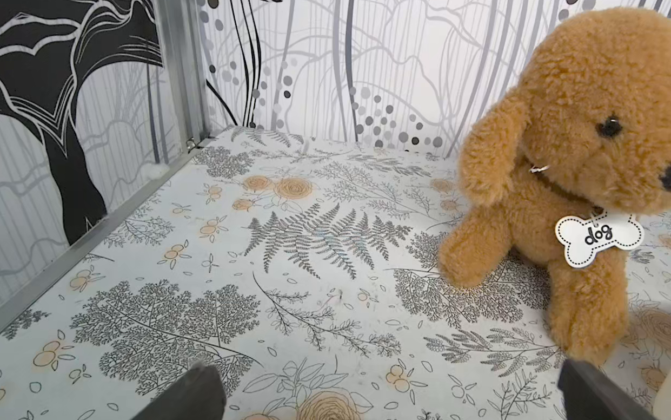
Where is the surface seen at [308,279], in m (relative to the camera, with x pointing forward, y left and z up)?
(0.316, 0.020, -0.052)

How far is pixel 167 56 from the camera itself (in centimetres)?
46.2

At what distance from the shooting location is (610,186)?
20.0 centimetres

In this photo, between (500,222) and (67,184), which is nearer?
(500,222)

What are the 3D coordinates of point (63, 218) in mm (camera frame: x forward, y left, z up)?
(383, 251, -5)

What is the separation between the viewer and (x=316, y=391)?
246 mm

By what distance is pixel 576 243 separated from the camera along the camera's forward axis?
0.244 m

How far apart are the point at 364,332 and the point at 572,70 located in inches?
8.60

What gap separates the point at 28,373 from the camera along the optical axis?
0.253m

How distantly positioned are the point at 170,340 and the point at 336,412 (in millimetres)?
120

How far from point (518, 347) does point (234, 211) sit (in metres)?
0.279

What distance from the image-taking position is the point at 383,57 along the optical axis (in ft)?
1.524

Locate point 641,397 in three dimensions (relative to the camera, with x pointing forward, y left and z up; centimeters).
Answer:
(24.3, -21.6, -12.3)

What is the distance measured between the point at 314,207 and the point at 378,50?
0.219 m

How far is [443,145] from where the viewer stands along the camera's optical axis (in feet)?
1.676

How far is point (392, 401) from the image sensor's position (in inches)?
9.51

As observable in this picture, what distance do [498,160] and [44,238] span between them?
1.293ft

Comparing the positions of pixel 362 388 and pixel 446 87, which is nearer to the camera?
pixel 362 388

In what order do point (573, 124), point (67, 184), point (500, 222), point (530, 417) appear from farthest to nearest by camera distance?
1. point (67, 184)
2. point (500, 222)
3. point (530, 417)
4. point (573, 124)

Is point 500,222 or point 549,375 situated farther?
point 500,222

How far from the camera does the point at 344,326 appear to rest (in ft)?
0.929

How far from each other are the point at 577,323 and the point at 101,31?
48.9cm

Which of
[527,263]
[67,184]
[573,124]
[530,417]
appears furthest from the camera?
[67,184]
